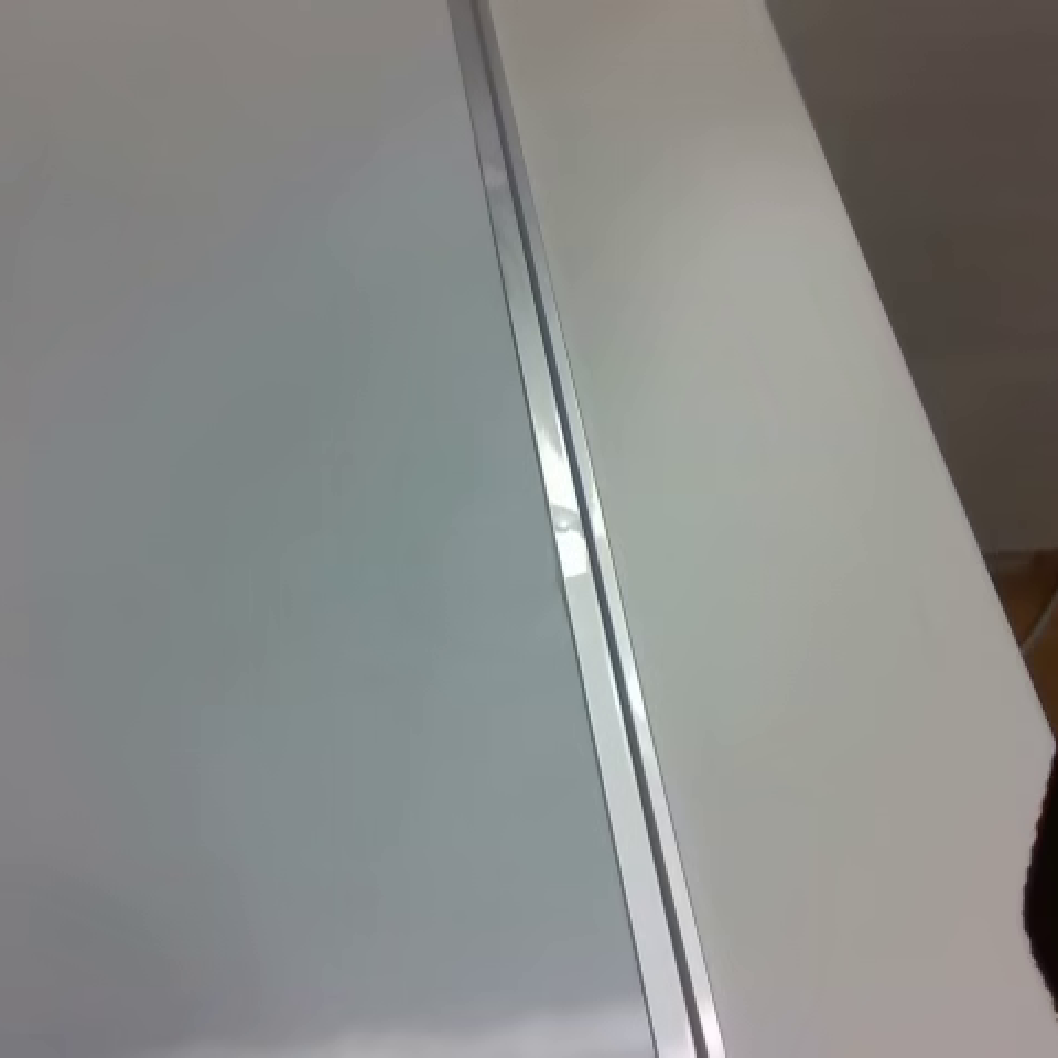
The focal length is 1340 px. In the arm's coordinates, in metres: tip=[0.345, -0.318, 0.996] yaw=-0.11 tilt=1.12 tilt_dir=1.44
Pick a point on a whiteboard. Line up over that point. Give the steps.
Whiteboard: pixel (100, 441)
Spot straight below the gripper: below the picture
Offset right in the picture ≈ -0.102 m
Offset up in the picture ≈ 0.269 m
Picture right, in the arm's axes = (cos(yaw), sin(yaw)) = (cos(-0.11), sin(-0.11)) = (0.994, -0.110)
Picture up, in the arm's axes = (-sin(yaw), cos(yaw)) = (0.110, 0.994)
Move = offset right * picture right + offset up * picture up = -0.102 * (0.994, -0.110) + 0.269 * (0.110, 0.994) = (-0.072, 0.279) m
Target = tip + move = (0.345, -0.318) + (-0.072, 0.279) = (0.273, -0.039) m
Distance to move = sqrt((-0.072)^2 + 0.279^2) = 0.288 m
Lined up already (within 0.02 m)? 0.288 >= 0.02, so no
